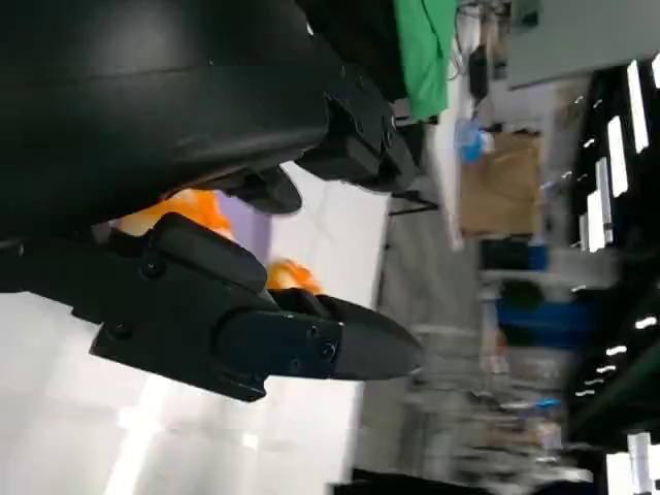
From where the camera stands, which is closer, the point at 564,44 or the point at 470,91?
the point at 564,44

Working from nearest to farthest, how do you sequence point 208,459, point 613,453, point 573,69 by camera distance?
point 208,459, point 573,69, point 613,453

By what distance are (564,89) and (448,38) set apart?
542.6 centimetres

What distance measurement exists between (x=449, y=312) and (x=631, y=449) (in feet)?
7.00

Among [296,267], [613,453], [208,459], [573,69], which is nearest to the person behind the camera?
[208,459]

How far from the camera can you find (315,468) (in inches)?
21.73

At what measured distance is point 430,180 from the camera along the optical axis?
109.0 centimetres

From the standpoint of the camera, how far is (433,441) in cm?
344.4

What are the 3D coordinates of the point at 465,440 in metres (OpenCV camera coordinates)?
(1.196, 1.771, 3.708)

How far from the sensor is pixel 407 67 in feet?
2.46

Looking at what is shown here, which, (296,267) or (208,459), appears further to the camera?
(296,267)

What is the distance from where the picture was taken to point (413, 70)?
2.475ft

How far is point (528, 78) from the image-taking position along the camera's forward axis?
41.34 inches

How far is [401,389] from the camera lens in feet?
10.24

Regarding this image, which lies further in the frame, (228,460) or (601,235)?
(601,235)

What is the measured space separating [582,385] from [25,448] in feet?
18.19

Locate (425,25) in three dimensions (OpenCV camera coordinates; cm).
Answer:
(15.8, -39.5, 70.9)

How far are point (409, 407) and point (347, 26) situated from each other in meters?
3.10

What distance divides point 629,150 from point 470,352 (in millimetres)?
2896

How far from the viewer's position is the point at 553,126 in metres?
5.32

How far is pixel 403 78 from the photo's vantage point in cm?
78.1

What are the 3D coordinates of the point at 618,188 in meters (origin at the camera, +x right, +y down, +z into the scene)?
(3.261, -0.706, 4.636)

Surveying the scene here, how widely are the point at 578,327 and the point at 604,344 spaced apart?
321 millimetres
